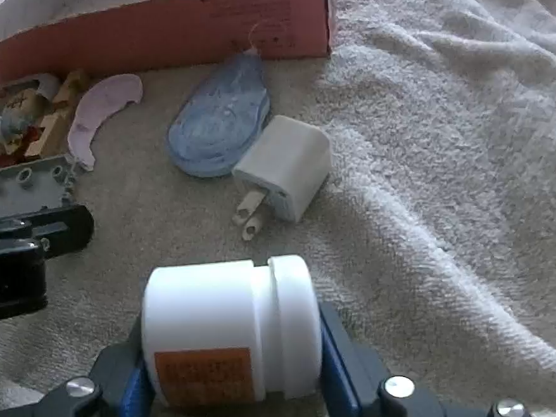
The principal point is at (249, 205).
Relative to the camera, what is the 3D location of the white jar? Give three values in centimetres along the axes x right, y down, z forward. Answer: -0.2, 2.8, 8.7
Give me the signed offset of the white charger plug from the camera along each of the axes x right, y down, z forward, in centimetres. Answer: 1.8, -1.7, 13.0
